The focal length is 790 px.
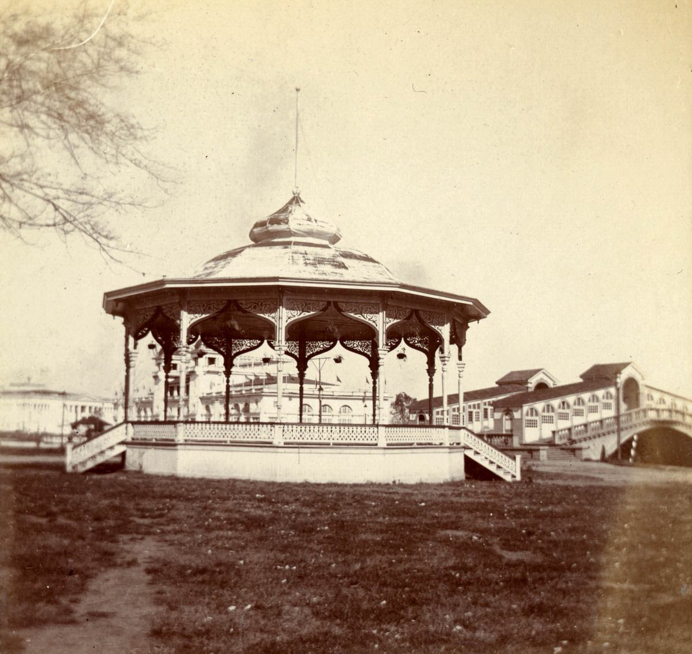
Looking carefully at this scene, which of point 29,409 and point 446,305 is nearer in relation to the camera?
point 446,305

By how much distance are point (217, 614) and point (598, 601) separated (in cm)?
500

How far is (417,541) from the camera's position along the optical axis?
13664mm

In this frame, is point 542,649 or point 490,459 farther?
point 490,459

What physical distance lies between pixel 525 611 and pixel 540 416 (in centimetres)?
6595

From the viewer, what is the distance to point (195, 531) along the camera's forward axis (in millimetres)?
13805

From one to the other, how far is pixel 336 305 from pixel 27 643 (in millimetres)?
17639

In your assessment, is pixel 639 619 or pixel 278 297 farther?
pixel 278 297

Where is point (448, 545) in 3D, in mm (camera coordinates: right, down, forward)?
(1759, 3729, 13422)

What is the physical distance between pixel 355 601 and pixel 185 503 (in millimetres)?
7973

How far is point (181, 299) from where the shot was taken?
25516 mm

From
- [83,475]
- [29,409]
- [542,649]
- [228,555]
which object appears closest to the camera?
[542,649]

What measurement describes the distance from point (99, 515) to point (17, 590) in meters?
5.26

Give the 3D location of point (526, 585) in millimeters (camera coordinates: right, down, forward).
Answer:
(2509, 3601, 10938)

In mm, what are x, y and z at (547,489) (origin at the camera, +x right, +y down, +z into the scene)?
(6009, 4840, 23422)

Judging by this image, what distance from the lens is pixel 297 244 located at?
2916 centimetres

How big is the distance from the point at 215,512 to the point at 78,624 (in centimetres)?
712

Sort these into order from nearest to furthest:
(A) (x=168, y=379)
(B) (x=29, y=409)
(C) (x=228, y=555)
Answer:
(C) (x=228, y=555), (A) (x=168, y=379), (B) (x=29, y=409)

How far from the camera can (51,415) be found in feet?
233

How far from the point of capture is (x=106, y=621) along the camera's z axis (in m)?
8.98

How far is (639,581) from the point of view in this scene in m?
11.5

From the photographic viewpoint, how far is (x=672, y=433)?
66.9 metres

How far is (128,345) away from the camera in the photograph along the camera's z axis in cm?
2809
